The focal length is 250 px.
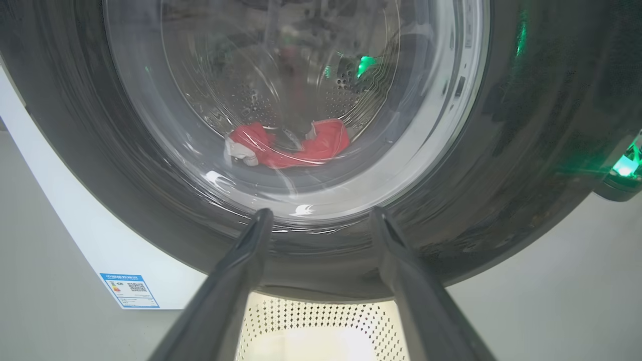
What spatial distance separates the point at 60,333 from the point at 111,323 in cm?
9.1

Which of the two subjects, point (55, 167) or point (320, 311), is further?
point (320, 311)

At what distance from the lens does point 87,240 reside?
0.34m

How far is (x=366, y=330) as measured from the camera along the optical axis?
0.48m

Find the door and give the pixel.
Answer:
(526,151)

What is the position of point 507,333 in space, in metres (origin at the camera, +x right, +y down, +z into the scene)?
(0.415, 0.311, 0.528)

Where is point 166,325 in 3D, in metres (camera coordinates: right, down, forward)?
(-0.304, 0.256, 0.463)

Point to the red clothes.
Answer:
[320, 144]

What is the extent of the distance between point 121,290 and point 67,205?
7.72 inches

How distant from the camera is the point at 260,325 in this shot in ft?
1.48

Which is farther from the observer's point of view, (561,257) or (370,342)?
(561,257)

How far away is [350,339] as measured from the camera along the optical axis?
483mm

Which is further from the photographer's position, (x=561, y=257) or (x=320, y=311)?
(x=561, y=257)

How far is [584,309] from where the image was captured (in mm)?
592

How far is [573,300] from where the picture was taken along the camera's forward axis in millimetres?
613

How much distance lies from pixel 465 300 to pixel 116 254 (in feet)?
2.35

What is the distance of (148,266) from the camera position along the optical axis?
386mm

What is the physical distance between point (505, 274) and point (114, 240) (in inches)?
35.11

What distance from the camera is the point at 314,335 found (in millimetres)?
482
